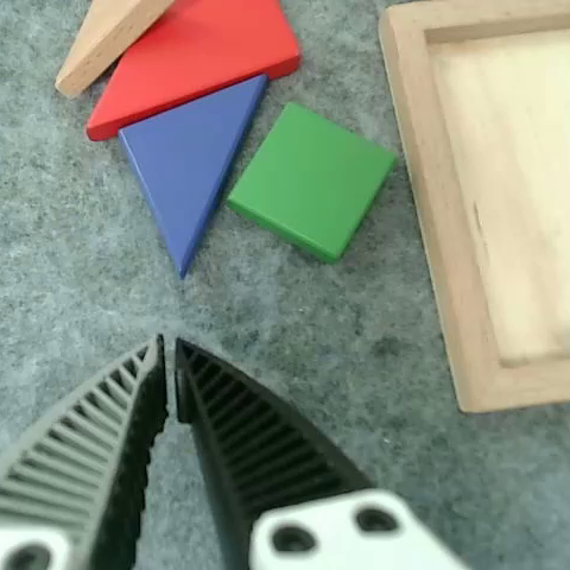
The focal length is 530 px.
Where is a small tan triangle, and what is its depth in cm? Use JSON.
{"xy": [115, 23], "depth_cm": 15.0}
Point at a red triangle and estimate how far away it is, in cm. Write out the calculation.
Pixel: (210, 44)
Opposite edges: (110, 80), (285, 18)
Size in the image = sqrt((285 - 110)^2 + (80 - 18)^2) = 186 px
Physical size ≈ 5.5 cm
Depth = focal length * physical size / size in the image = 530 * 5.5 / 186 = 15.7 cm
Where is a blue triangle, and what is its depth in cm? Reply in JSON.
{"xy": [181, 149], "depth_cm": 15.0}
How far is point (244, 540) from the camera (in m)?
0.077
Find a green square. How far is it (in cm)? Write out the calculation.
Pixel: (312, 178)
Opposite edges: (280, 234), (341, 127)
Size in the image = sqrt((341 - 280)^2 + (234 - 127)^2) = 123 px
Physical size ≈ 3.5 cm
Depth = focal length * physical size / size in the image = 530 * 3.5 / 123 = 15.1 cm
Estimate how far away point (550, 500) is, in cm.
13.2
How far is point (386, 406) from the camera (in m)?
0.139
